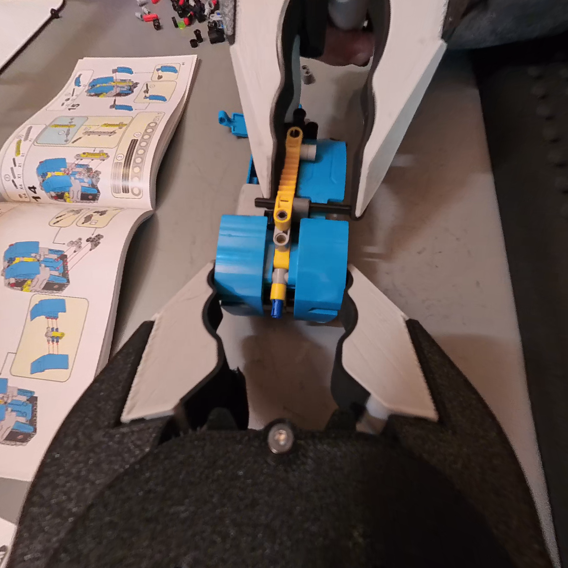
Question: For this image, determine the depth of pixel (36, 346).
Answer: 15.3 cm

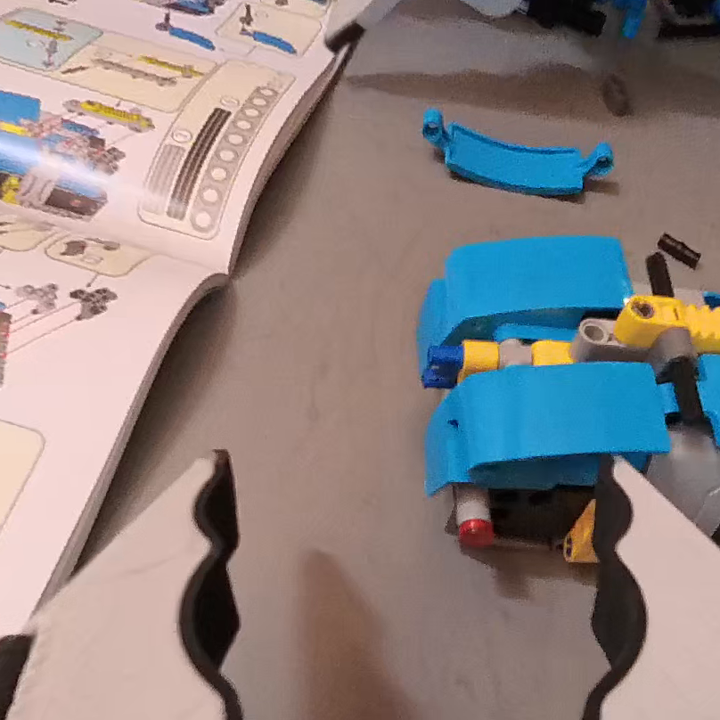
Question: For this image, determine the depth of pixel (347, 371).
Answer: 22.3 cm

